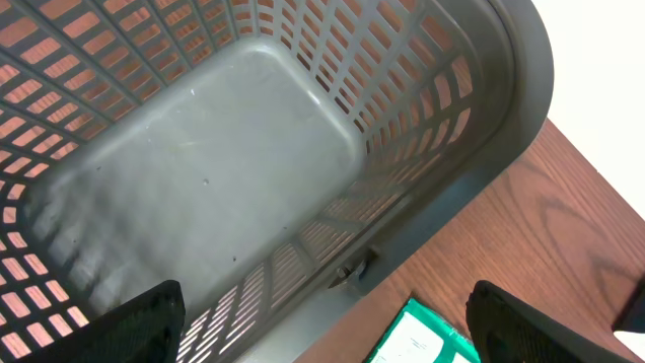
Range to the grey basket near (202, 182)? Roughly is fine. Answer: Estimated at 40 centimetres.
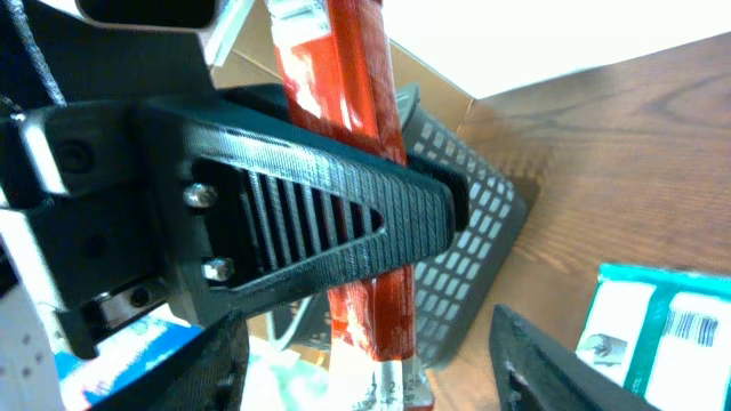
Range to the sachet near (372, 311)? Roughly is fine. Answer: Estimated at 10 centimetres.
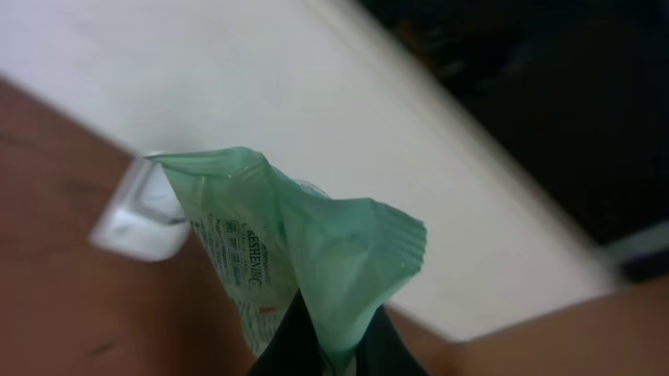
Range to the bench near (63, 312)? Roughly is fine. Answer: Estimated at 37 centimetres.
